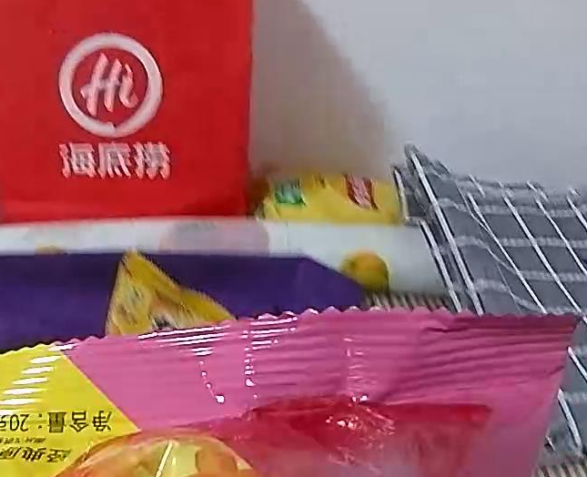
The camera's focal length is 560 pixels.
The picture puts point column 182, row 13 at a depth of 39.7 centimetres.
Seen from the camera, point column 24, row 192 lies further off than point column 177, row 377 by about 37.6 centimetres.
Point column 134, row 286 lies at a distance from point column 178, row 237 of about 13.6 centimetres.
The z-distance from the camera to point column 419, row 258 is 44.7 centimetres.
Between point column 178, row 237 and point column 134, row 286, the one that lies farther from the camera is point column 178, row 237.
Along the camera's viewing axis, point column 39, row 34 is 39.8 centimetres out.
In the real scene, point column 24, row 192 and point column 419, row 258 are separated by 34.2 centimetres, point to point.
